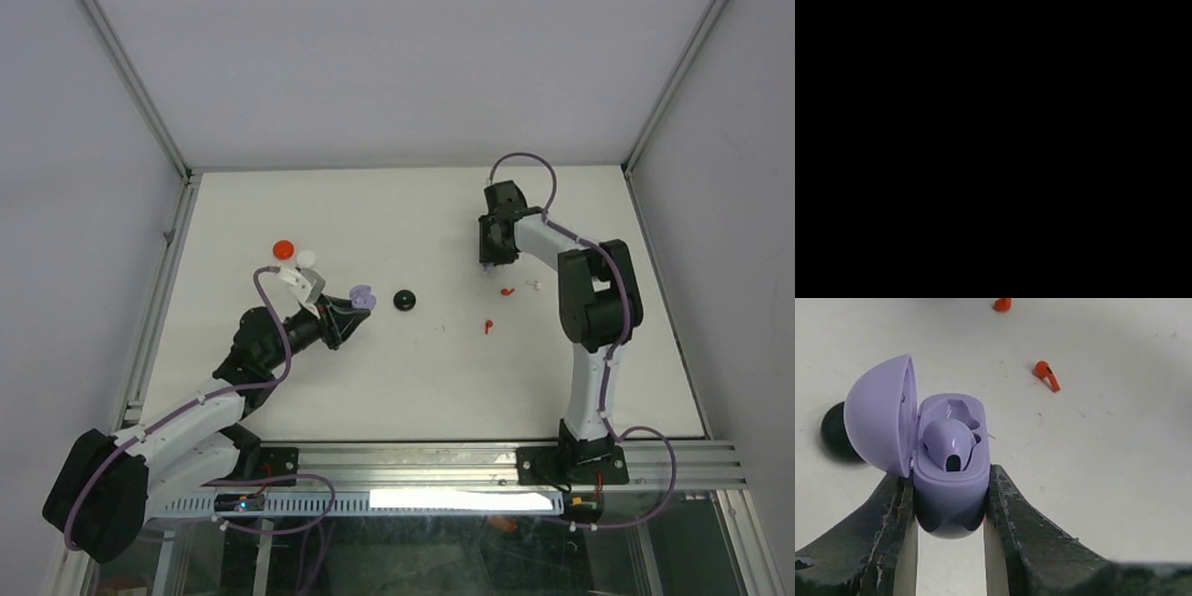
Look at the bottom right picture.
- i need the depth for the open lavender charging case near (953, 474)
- 117 mm
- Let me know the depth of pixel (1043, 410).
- 410 mm
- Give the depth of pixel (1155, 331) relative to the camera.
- 533 mm
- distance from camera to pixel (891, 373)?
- 123 mm
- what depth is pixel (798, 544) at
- 280 mm
